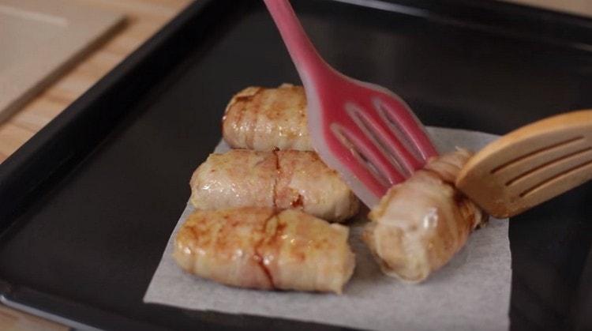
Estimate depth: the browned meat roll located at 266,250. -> roughly 473 millimeters
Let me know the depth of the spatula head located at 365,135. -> roughly 515 millimeters
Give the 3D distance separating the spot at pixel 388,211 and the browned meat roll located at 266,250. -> roughly 60 millimeters
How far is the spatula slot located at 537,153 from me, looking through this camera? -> roughly 470 millimeters
